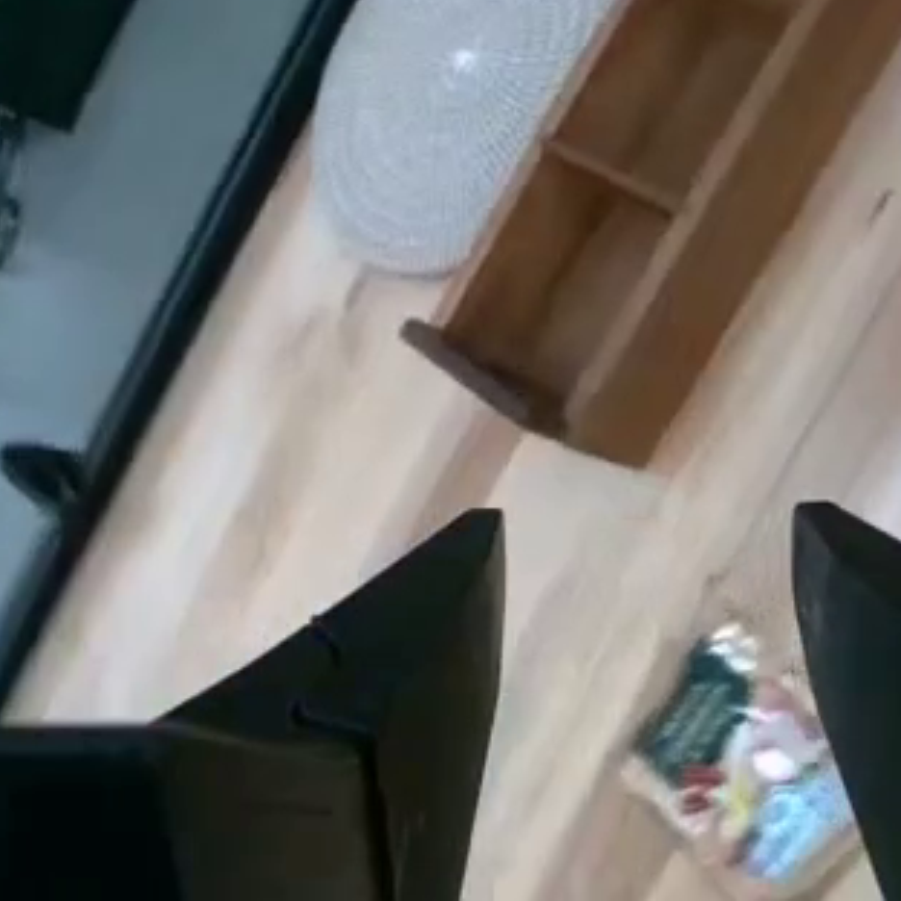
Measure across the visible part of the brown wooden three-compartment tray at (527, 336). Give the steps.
Actual size ≈ 9.0 cm
Opposite edges: (595, 38), (815, 181)
Size in pixels = √((815 - 595)² + (181 - 38)²) = 262 px
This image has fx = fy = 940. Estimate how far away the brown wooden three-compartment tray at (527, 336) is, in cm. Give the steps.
Depth = focal length · actual size / size in pixels = 940 · 9.0 / 262 = 32.3 cm
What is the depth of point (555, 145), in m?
0.323
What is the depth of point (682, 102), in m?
0.344
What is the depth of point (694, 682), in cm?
29.7
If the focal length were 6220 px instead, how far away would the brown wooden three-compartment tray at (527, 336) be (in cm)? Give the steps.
Depth = focal length · actual size / size in pixels = 6220 · 9.0 / 262 = 213.7 cm
